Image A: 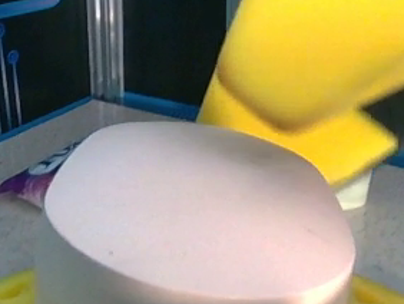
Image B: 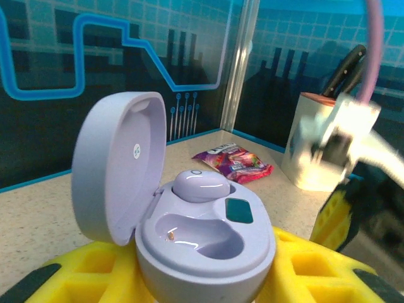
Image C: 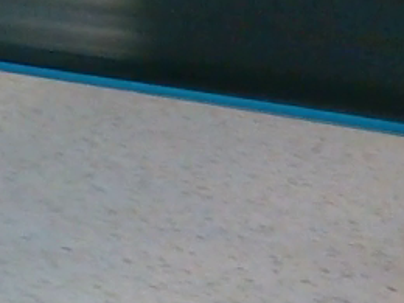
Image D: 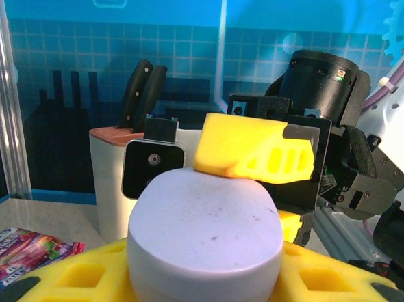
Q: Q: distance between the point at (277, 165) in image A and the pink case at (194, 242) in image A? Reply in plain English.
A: 28 millimetres
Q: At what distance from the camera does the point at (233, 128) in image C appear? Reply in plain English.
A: The depth is 481 millimetres.
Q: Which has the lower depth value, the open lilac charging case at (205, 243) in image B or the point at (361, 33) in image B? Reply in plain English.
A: The open lilac charging case at (205, 243) in image B, by the look of it.
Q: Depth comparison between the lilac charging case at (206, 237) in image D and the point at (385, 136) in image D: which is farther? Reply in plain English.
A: The point at (385, 136) in image D is the more distant one.
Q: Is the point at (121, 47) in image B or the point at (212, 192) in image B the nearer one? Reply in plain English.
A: The nearer one is the point at (212, 192) in image B.
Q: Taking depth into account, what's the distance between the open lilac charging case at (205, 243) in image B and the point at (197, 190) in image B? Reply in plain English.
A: 19 millimetres
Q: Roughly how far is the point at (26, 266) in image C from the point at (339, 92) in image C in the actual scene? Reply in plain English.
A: Estimated: 288 millimetres.
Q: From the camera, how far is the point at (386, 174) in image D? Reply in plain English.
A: It's about 239 millimetres away.
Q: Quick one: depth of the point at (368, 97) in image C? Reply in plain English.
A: The point at (368, 97) in image C sits about 504 millimetres away.
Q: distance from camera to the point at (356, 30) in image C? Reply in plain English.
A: 477 millimetres.
